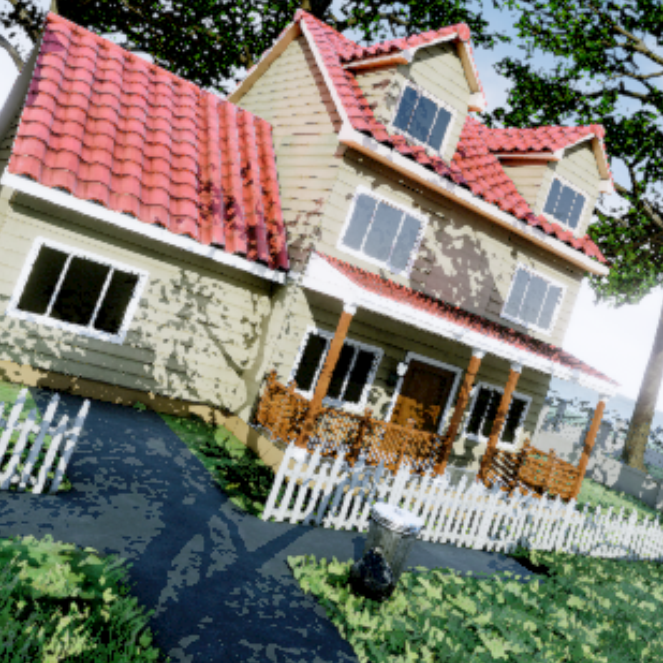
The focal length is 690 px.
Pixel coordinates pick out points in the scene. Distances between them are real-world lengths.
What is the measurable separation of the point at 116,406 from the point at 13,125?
6.92 m

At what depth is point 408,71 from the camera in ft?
44.5

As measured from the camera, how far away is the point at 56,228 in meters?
11.8

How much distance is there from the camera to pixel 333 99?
1365 centimetres

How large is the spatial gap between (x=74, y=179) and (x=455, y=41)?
8167 mm

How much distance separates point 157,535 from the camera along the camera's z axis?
8339mm

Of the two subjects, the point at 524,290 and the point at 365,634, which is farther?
the point at 524,290

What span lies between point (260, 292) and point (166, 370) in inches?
91.8

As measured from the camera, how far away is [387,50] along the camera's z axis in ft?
44.4

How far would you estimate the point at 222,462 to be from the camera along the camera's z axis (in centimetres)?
1182

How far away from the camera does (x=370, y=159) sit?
44.6ft

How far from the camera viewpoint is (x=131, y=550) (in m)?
7.75

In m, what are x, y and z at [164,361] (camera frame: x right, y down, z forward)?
(-3.10, 0.47, 13.34)

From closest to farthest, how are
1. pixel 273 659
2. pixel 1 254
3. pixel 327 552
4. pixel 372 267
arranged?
pixel 273 659 < pixel 327 552 < pixel 1 254 < pixel 372 267

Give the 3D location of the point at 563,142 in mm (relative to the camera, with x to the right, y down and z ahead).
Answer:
(5693, -4667, 16009)

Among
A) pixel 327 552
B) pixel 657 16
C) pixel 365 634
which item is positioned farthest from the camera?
pixel 657 16

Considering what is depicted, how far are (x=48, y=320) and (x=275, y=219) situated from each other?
15.4 ft

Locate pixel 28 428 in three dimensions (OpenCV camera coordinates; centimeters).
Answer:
(-335, 101, 815)

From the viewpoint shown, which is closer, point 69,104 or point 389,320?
point 69,104

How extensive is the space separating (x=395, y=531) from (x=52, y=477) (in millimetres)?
4196

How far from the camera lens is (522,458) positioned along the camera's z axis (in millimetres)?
15045

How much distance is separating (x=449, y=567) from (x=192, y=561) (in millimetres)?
4410

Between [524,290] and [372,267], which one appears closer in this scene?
[372,267]
